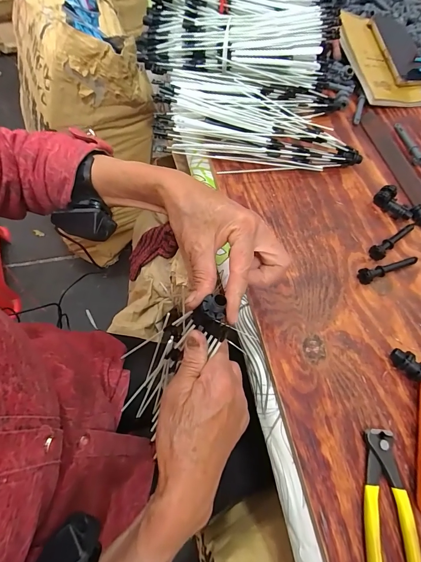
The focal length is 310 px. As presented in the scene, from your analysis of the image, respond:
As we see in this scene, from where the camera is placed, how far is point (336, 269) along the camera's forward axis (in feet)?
1.380

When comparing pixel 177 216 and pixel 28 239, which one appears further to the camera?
pixel 28 239

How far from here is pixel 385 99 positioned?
58.0 cm

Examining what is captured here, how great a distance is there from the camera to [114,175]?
0.311 metres

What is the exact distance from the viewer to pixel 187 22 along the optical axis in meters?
0.512

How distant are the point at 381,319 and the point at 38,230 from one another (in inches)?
51.39

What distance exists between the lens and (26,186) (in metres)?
0.332

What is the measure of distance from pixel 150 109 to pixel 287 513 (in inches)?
33.62

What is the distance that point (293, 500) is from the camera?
32.5cm

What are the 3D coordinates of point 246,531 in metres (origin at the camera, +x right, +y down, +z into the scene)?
(0.054, 0.365, 0.471)

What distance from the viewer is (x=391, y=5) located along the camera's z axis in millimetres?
726

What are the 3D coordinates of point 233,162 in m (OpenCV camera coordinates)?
(0.037, -0.187, 0.483)

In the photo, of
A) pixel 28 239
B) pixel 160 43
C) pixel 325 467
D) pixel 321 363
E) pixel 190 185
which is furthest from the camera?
pixel 28 239

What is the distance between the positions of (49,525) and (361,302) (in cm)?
42.2

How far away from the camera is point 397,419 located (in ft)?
1.134

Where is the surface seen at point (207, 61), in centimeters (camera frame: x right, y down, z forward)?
(-0.5, -37.0, 51.2)

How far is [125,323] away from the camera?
83.7 centimetres

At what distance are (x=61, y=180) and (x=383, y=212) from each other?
0.448 m

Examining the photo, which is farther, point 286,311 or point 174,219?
point 286,311

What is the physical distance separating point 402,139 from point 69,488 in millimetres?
715

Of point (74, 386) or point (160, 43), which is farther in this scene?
point (160, 43)

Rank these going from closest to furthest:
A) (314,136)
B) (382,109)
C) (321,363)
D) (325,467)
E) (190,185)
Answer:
(190,185)
(325,467)
(321,363)
(314,136)
(382,109)

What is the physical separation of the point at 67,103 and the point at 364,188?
65.1cm
